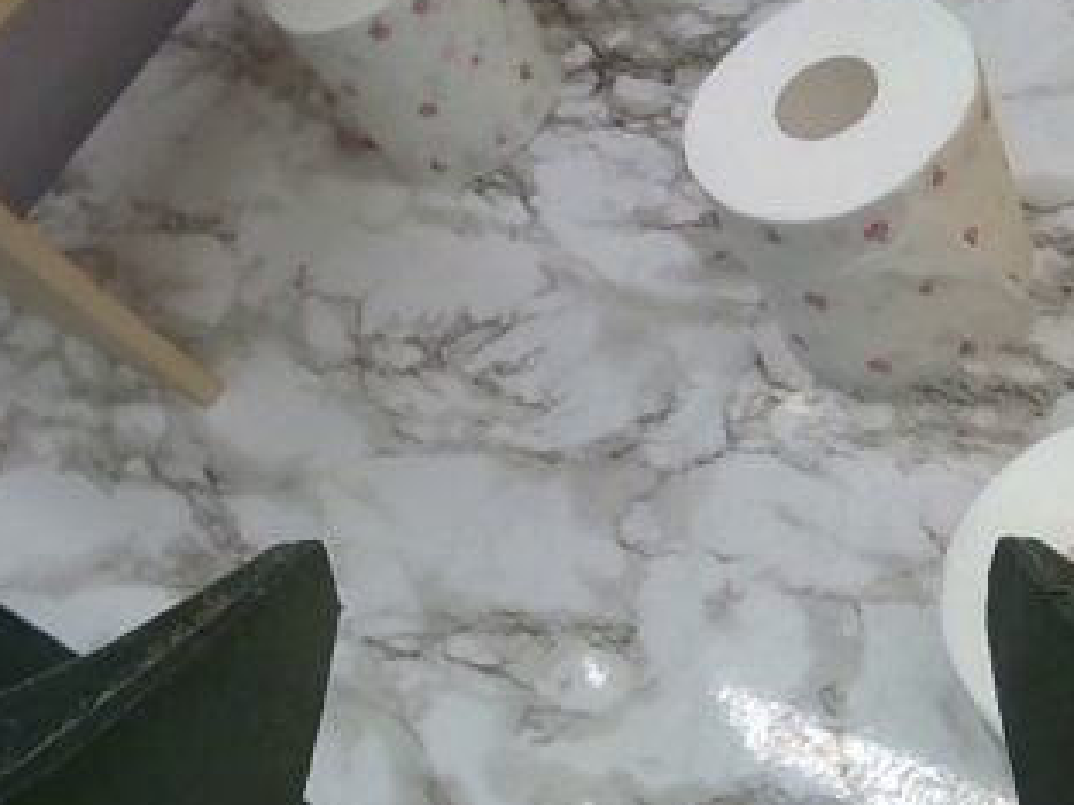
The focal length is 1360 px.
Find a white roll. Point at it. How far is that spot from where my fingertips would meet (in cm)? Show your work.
Where the fingertips would meet: pixel (652, 575), depth: about 14.9 cm
White roll: pixel (841, 132), depth: about 46.7 cm
Forward = object depth - fingertip depth = 46.7 - 14.9 = 31.8 cm
Right of the fingertips: about 5.2 cm
Down from the fingertips: about -11.1 cm
Straight-line distance = sqrt(forward^2 + right^2 + down^2) = sqrt(31.8^2 + 5.2^2 + (-11.1)^2) = 34.1 cm
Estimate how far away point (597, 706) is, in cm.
51.8
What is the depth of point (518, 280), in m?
0.65
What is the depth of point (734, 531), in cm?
53.6
